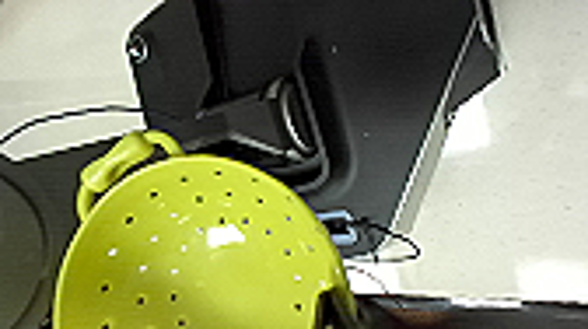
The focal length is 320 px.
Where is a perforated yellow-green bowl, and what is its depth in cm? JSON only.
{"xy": [204, 250], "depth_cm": 15.9}
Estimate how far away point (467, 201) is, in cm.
70.0
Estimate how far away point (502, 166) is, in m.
0.657
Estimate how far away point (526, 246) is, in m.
0.672
